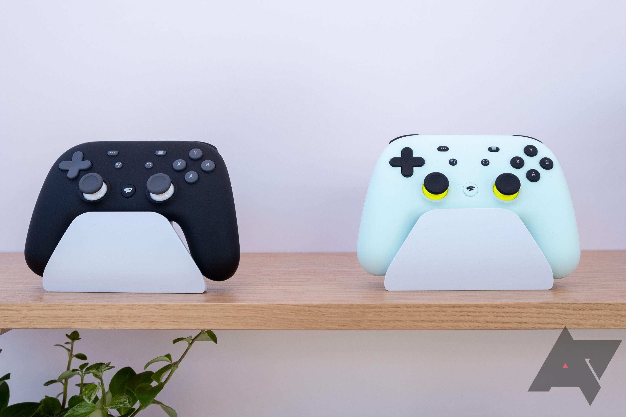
how far away is the mint green game controller at (467, 187) from the white controller stand at (469, 253)
Use a full sentence.

The real-world distance between the white controller stand at (469, 253) and the mint green game controller at (467, 187) is approximately 48mm.

Estimate depth: the mint green game controller at (467, 187). Use a full sentence.

From the lens, the mint green game controller at (467, 187) is about 405mm away.

How far does the white controller stand at (469, 253) lie from the point of view of this shot? Use a full sentence.

Judging by eye, the white controller stand at (469, 253) is 399mm from the camera.

Determine whether the black game controller at (141, 189) is located at a distance greater than 1000mm from the camera.

no

I'm wondering how far the surface at (15, 310) is from the black game controller at (141, 189). Use a full sentence.

The distance of the black game controller at (141, 189) from the surface at (15, 310) is about 115mm.

What's the depth of the surface at (217, 216) in this frame? Use a full sentence.

Measured from the camera, the surface at (217, 216) is 405mm away.

